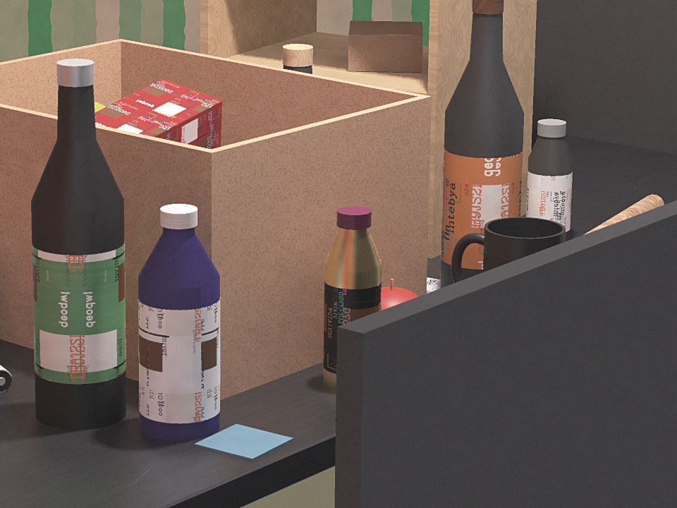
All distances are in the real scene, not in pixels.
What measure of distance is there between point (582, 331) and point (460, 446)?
0.486 feet

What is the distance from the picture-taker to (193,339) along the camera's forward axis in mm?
1946

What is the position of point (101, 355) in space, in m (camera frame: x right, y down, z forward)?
(-0.195, 0.084, 1.977)

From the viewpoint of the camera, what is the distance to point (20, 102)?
2.357 m

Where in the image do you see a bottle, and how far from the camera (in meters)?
[349,281], 2.061 meters

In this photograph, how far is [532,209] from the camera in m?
2.537

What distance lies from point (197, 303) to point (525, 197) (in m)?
0.797

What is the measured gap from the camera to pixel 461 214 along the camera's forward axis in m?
2.306

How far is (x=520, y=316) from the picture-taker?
62.27 inches

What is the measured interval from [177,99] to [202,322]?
0.337 metres

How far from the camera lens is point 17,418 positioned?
2012mm

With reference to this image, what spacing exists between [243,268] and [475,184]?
12.90 inches

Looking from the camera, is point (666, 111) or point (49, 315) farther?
point (666, 111)

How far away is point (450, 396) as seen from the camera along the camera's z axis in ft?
5.031

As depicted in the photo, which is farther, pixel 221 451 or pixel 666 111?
pixel 666 111

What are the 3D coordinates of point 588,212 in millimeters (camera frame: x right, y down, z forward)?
(279, -47, 2680)

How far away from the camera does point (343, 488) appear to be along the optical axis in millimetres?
1482

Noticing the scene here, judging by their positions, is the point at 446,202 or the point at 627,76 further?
the point at 627,76
